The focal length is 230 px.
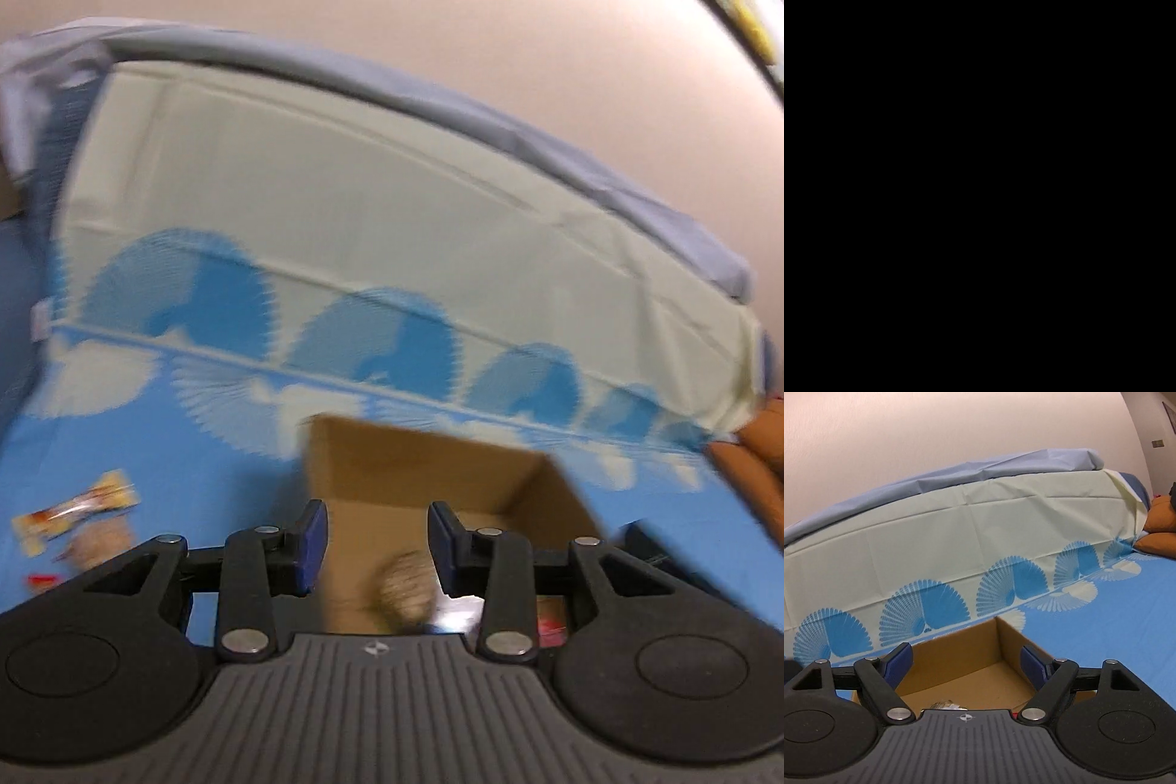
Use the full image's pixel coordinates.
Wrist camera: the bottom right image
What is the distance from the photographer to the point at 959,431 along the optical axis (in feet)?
2.495

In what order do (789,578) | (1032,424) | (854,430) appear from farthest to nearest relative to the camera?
(1032,424) → (854,430) → (789,578)

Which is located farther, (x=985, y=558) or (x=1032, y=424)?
(x=1032, y=424)

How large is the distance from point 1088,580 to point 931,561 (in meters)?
0.570

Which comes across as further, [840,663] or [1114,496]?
[1114,496]

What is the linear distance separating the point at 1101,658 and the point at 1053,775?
1.494ft

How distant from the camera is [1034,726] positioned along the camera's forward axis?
0.172 feet

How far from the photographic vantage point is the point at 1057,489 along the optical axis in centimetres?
80.6

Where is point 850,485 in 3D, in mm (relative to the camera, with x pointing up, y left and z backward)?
(372, 455, -655)

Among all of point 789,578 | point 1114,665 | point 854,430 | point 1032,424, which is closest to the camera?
point 1114,665

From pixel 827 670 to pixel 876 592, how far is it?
22.76 inches

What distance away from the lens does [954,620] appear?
681 mm

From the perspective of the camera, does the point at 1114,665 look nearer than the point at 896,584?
Yes

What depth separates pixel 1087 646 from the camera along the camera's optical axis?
456 millimetres

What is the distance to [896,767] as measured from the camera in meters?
0.035

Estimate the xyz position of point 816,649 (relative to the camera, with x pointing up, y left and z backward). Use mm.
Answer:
(-183, 485, -531)

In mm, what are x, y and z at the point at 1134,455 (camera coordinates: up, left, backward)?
(995, -1175, -1202)

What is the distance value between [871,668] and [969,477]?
0.753m

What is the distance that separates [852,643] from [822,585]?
19.4 cm

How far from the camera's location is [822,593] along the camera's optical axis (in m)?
0.545

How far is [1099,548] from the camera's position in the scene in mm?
865

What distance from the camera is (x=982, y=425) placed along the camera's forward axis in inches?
31.02

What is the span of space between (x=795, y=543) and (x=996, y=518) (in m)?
0.660
